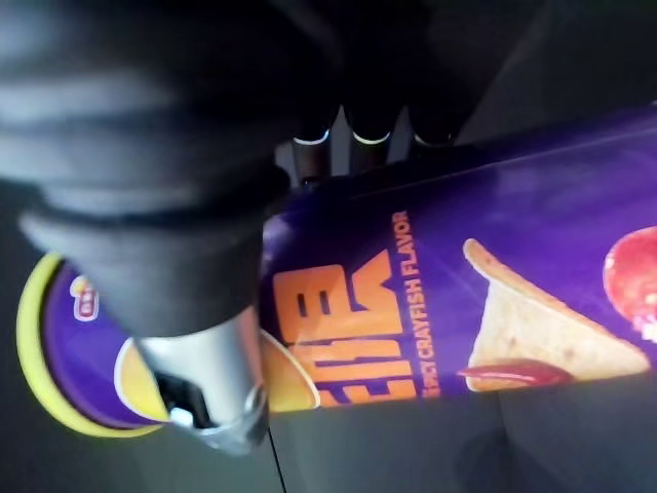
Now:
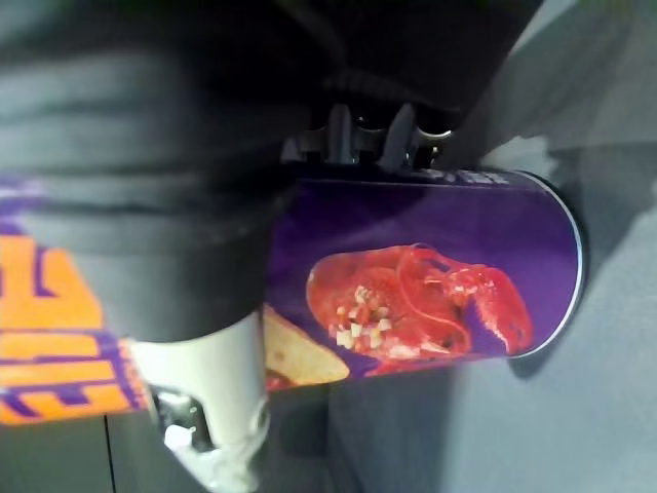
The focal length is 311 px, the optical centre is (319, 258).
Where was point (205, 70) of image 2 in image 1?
on the gripper
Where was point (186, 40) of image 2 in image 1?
on the gripper
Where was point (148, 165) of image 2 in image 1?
on the gripper
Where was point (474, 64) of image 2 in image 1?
on the gripper
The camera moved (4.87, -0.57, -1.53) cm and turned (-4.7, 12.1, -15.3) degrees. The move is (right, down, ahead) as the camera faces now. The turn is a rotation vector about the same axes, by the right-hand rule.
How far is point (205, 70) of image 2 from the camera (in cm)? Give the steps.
Match in image 1: it moves with the camera, so can't triangulate
Depth by eye ≈ 4.1 cm
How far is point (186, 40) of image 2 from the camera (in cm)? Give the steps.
Match in image 1: it moves with the camera, so can't triangulate
Depth by eye ≈ 3.9 cm
